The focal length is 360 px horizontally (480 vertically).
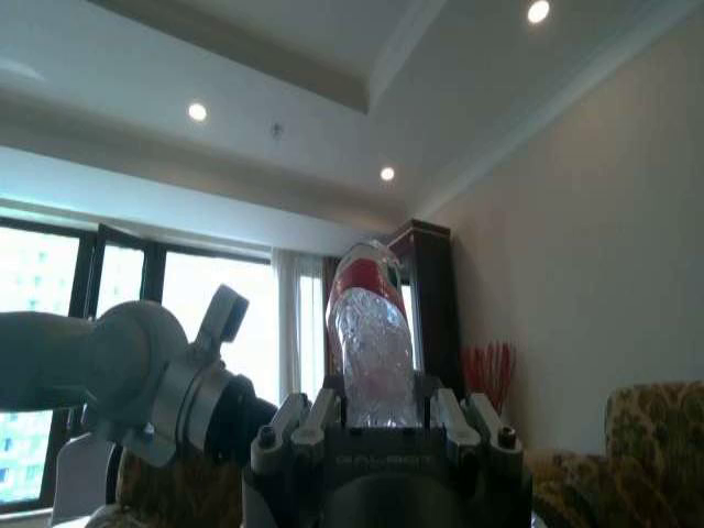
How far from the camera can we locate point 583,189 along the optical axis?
2.155 meters

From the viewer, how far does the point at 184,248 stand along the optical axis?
3948mm

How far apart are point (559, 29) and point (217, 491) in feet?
8.676

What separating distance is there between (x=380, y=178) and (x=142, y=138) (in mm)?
1961

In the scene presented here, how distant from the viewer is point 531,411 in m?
2.319

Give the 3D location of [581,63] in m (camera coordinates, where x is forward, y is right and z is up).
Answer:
(2.191, 1.402, 0.967)

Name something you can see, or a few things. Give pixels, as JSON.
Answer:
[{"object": "bottle", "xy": [373, 341]}]

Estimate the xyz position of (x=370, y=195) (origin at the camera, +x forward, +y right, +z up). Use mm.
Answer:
(3509, 149, 561)

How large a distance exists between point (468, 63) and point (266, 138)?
152.8 cm

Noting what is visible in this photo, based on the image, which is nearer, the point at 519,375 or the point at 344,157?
the point at 519,375

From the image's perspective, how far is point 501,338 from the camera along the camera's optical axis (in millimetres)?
2583

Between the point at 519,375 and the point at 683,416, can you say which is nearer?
the point at 683,416

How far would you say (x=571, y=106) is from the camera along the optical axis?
2276 mm

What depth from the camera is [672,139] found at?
5.856ft

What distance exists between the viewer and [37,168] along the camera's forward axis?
2689 millimetres

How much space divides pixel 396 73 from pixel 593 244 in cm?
141.9

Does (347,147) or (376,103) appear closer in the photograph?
(376,103)

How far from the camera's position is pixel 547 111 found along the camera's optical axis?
240.6 centimetres
